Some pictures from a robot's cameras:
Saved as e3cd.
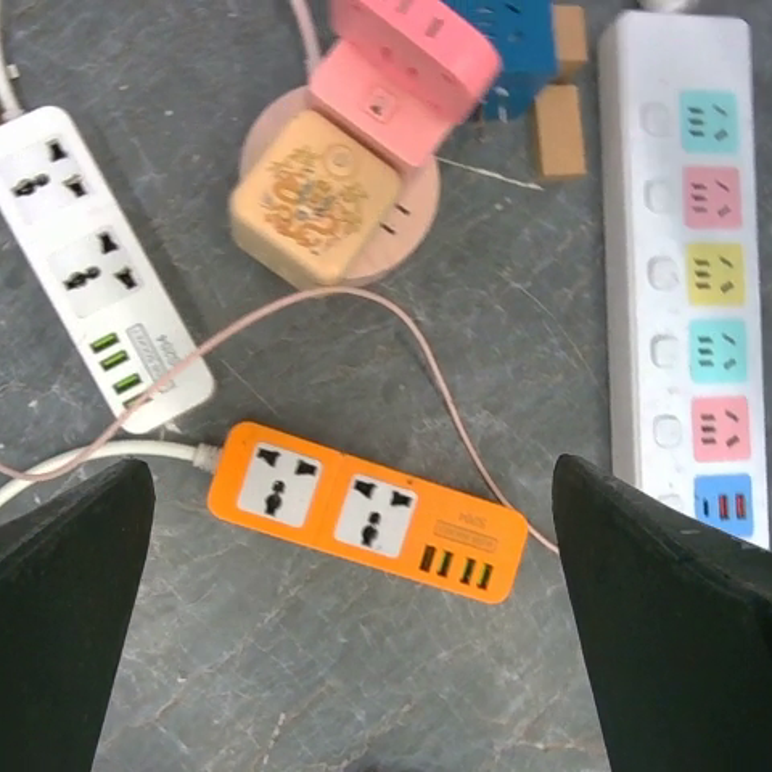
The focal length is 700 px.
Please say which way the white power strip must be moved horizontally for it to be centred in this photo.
Right

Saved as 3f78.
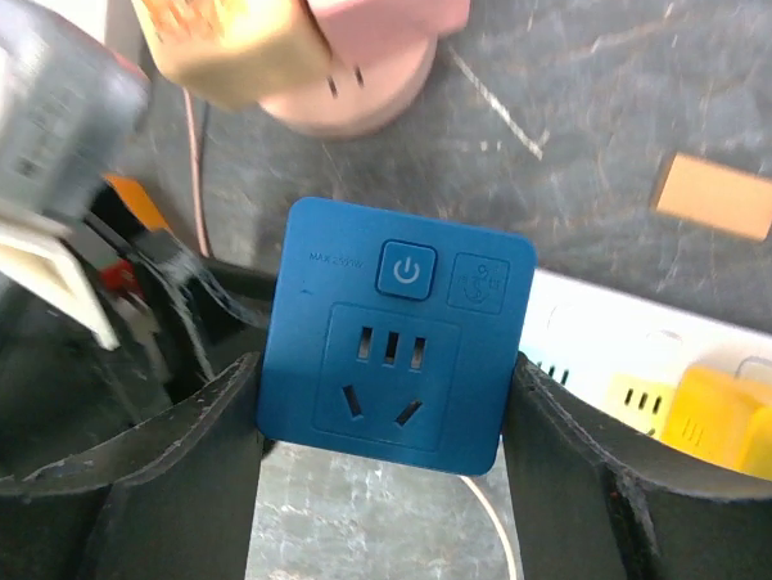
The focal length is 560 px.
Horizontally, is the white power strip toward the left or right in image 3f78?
Right

